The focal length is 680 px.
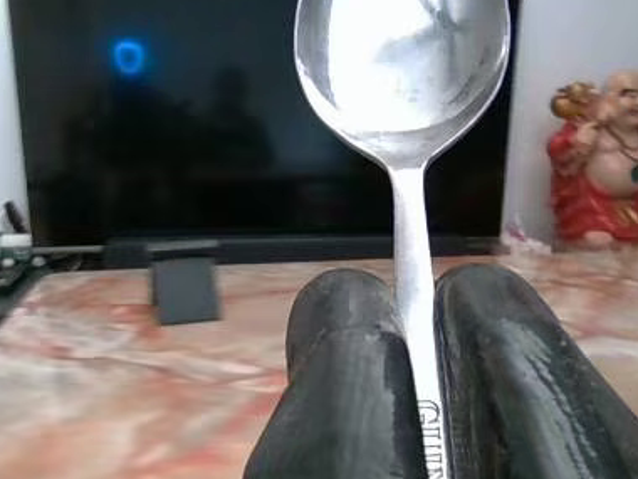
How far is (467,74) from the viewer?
131 millimetres

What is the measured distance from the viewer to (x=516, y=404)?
0.213ft

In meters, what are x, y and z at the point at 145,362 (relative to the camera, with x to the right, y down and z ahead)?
(-0.151, 0.106, 0.579)

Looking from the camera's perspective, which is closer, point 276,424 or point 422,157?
point 276,424

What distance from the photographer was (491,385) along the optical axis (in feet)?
0.23

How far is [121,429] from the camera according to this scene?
0.46 metres

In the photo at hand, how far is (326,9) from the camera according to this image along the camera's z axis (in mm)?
136

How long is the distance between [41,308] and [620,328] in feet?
2.00

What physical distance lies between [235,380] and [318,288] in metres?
0.46

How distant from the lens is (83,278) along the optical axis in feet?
2.83

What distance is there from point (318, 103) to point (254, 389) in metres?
0.42

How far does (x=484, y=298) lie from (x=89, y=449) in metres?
0.41

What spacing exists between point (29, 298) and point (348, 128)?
2.398ft

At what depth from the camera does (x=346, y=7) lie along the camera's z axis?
0.443 feet

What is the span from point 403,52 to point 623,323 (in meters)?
0.64

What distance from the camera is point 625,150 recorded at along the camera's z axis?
5.220 feet

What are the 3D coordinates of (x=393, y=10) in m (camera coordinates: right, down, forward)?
(0.014, -0.043, 0.134)

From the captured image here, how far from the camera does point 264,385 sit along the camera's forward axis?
1.742ft

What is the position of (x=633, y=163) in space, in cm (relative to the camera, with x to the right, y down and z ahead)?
(72.0, -17.2, 158.4)
